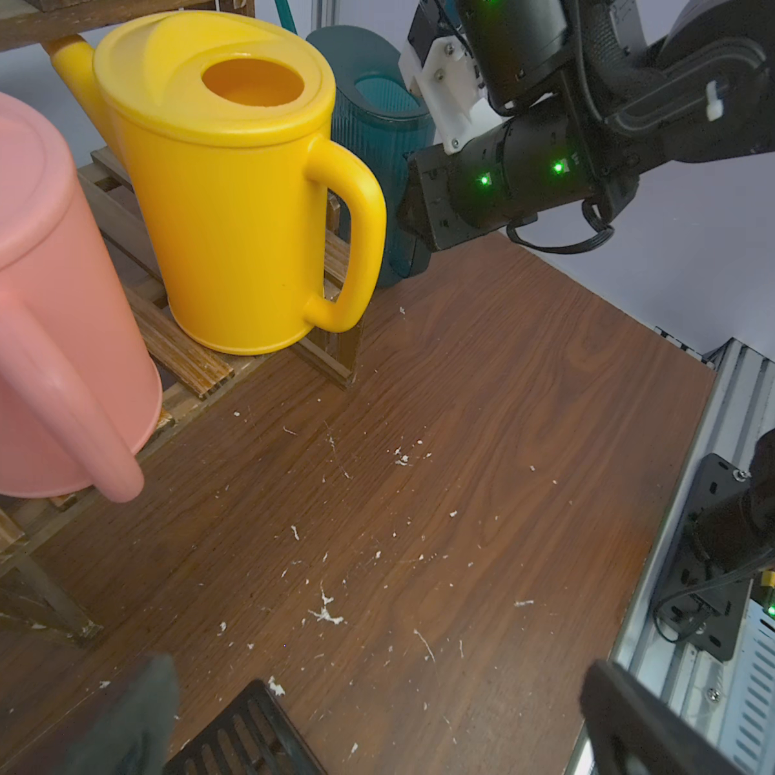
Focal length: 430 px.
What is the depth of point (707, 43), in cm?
19.5
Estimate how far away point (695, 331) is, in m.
0.594
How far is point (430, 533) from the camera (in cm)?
40.1
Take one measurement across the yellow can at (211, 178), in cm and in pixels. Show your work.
Actual size ≈ 9.5 cm
Edge pixels: (142, 212), (330, 122)
Size in the image = √((330 - 142)² + (212 - 122)²) = 208 px
